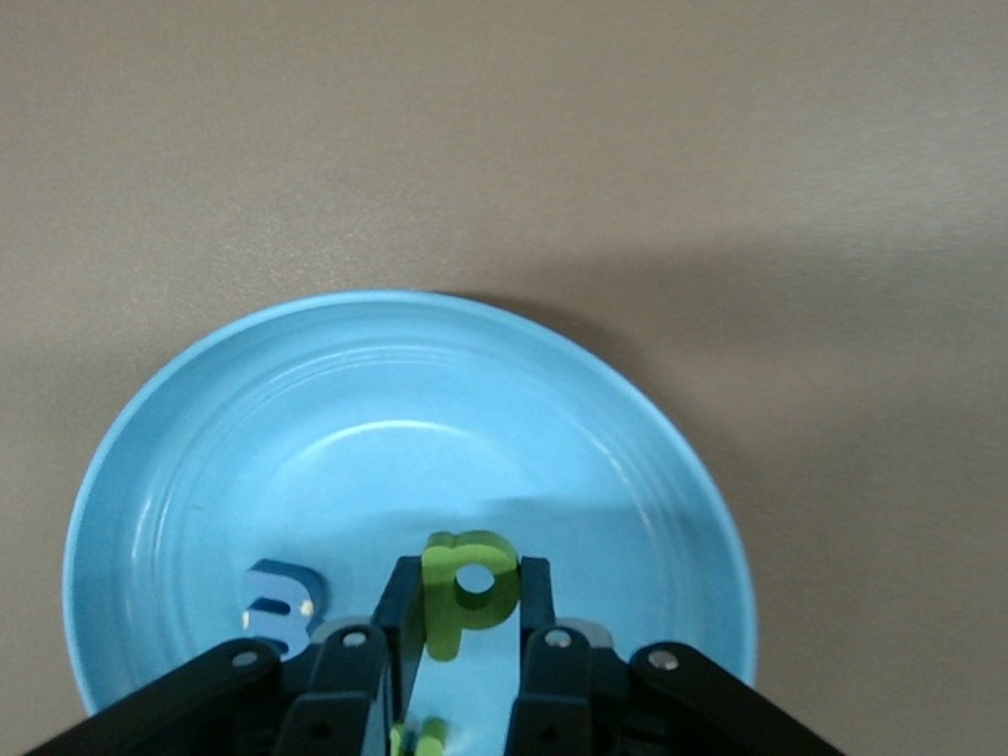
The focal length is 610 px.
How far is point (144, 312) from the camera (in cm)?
19.2
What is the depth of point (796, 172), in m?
0.171
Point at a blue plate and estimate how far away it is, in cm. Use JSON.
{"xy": [334, 429], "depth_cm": 18.7}
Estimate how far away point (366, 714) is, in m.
0.089
